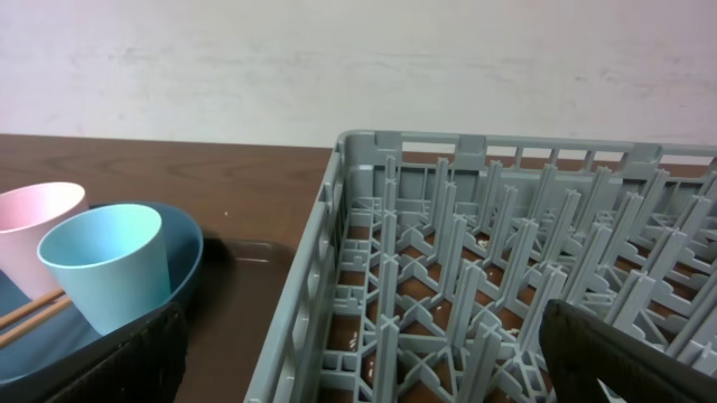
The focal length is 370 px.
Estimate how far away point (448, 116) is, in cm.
57.1
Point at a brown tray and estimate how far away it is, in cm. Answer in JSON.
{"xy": [244, 266], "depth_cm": 36.0}
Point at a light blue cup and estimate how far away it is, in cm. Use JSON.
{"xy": [101, 252], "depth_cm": 28.1}
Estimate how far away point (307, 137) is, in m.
0.611
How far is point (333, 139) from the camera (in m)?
0.609
